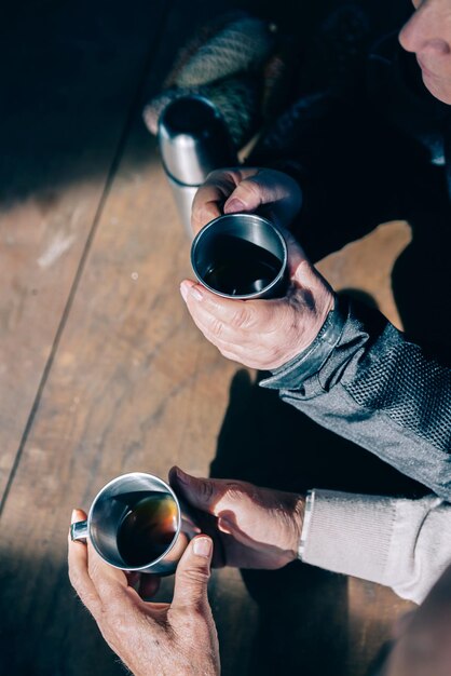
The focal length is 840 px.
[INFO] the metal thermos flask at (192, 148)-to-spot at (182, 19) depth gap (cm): 26.1
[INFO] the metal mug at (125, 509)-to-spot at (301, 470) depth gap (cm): 19.2
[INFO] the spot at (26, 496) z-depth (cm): 91.5
